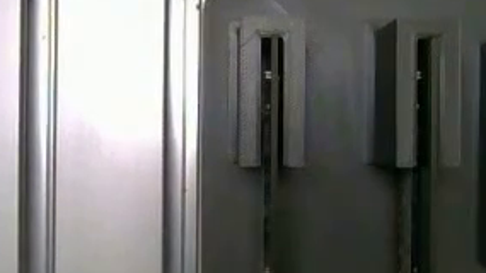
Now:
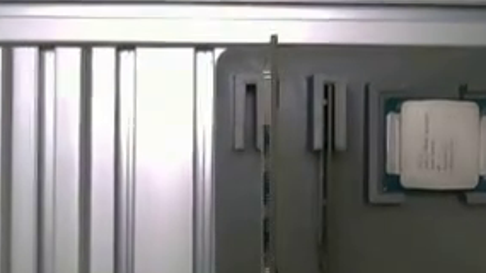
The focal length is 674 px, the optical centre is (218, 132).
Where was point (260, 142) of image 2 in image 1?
[290, 152]
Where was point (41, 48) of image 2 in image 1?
out of view
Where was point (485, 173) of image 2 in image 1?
out of view
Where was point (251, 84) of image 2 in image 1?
[271, 40]
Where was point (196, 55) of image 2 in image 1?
out of view
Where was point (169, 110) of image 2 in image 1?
[120, 91]
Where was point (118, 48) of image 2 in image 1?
out of view
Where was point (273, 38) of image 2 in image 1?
out of view
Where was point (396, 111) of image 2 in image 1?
out of view
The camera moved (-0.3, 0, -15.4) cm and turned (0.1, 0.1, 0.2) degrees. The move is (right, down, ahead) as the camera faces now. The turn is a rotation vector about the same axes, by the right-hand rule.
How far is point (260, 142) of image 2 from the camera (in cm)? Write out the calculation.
Same point in image 1: (290, 152)
Lens distortion: small
Corrected for the turn = (290, 152) rotated by (-0.1, -0.1, -0.2) degrees = (289, 153)
Parallax in x = 289 - 260 = 29 px
Pixels from centre = 289 - 218 = 71 px
Depth = (focal length × move right - pixels from centre × move ahead) / parallax = (674 × (-0.3) - 71 × (-15.4)) / 29 = (-202.2 - (-1093.4)) / 29 = 891.2 / 29 = 30.7 cm
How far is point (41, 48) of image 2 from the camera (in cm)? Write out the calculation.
Same point in image 1: out of view, so can't triangulate
Depth by eye ≈ 34.1 cm
